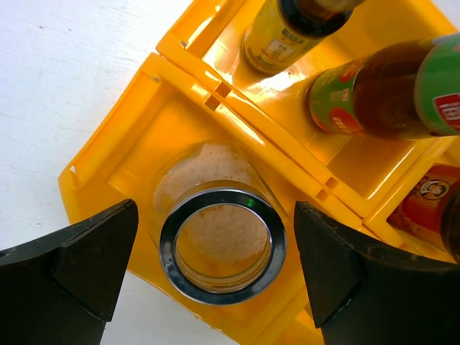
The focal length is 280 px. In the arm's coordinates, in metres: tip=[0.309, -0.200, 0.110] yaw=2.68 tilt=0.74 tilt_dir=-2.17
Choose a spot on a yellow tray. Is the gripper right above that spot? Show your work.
Yellow tray: pixel (93, 144)
Where the gripper would land: (214, 206)
Offset right in the picture ≈ -0.081 m
Offset up in the picture ≈ 0.030 m
Picture right, in the arm's axes = (cos(yaw), sin(yaw)) = (cos(2.68), sin(2.68)) = (-0.895, 0.445)
Picture up, in the arm's axes = (-sin(yaw), cos(yaw)) = (-0.445, -0.895)
Move = offset right × picture right + offset up × picture up = -0.081 × (-0.895, 0.445) + 0.030 × (-0.445, -0.895) = (0.059, -0.063) m
New position = tip + move = (0.309, -0.200) + (0.059, -0.063) = (0.368, -0.263) m
Distance to move = √(0.059² + (-0.063)²) = 0.086 m
Lined up (within 0.02 m)? 0.086 ≥ 0.02, so no
